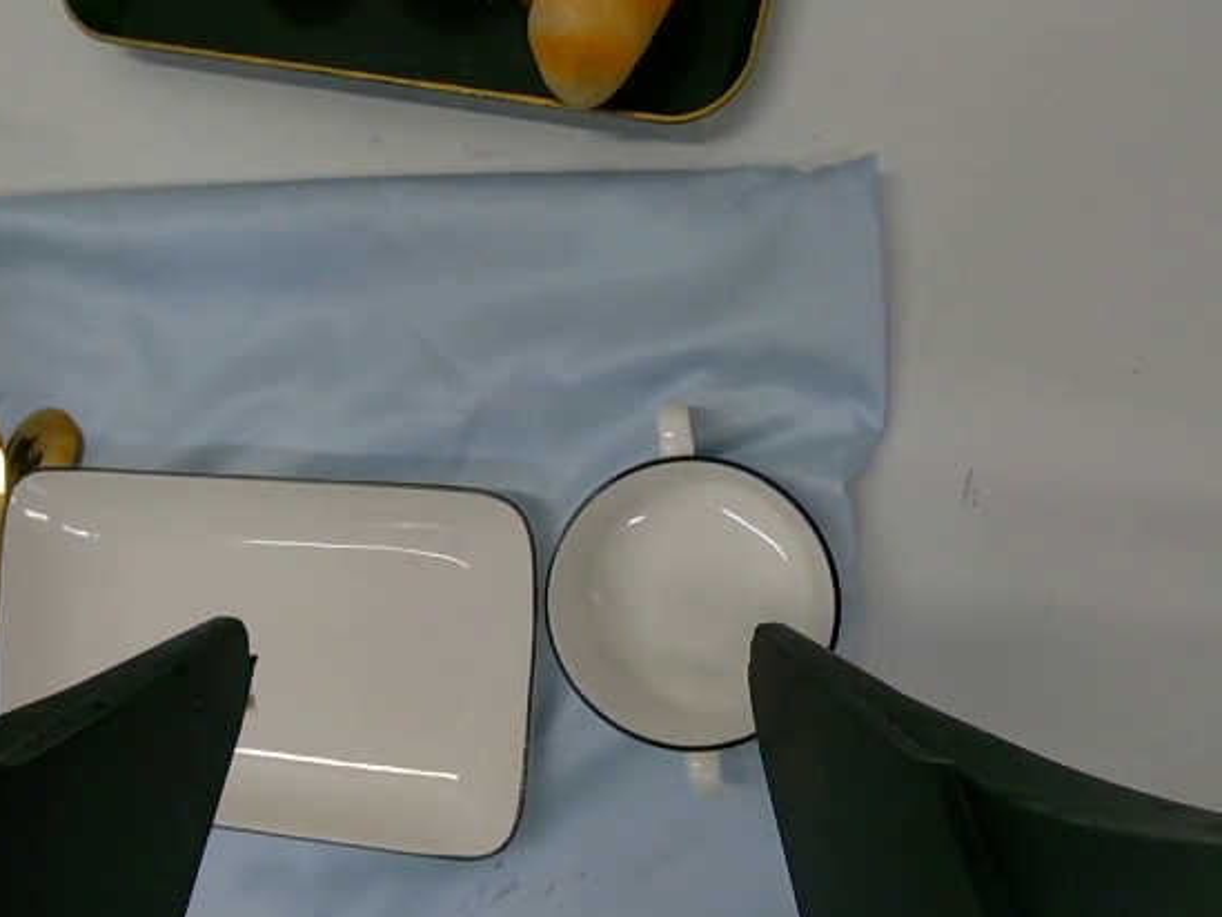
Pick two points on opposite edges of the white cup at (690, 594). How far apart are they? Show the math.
True span: about 10.7 cm
Opposite edges: (592, 710), (783, 487)
Span in the image = sqrt((783 - 592)^2 + (710 - 487)^2) = 294 px
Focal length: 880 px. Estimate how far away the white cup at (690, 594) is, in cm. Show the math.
Depth = focal length * true span / span in the image = 880 * 10.7 / 294 = 32.0 cm
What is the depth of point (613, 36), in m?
0.314
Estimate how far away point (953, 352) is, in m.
0.344
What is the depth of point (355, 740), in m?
0.379
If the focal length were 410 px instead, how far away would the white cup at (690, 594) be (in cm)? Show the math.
Depth = focal length * true span / span in the image = 410 * 10.7 / 294 = 14.9 cm
